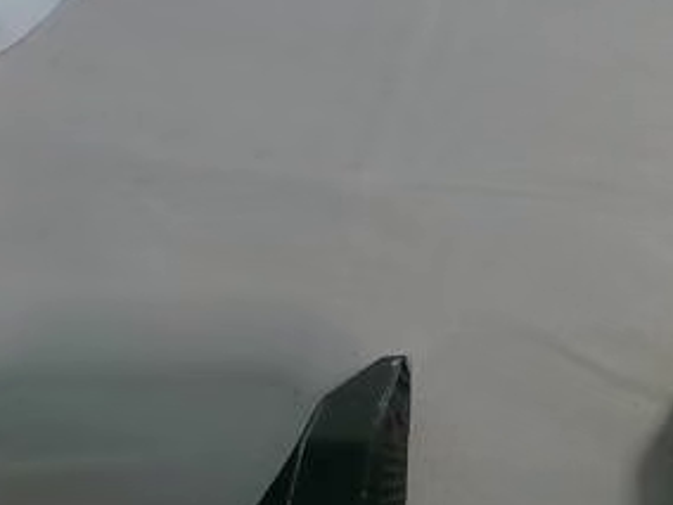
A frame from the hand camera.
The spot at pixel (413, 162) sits 126 mm from the camera.
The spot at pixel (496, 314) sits 114 mm from the camera.
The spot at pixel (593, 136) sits 121 mm from the camera.
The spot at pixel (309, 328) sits 122 mm from the camera.
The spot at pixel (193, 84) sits 144 mm from the camera.
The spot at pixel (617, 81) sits 125 mm from the camera.
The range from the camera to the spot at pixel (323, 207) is 127 mm.
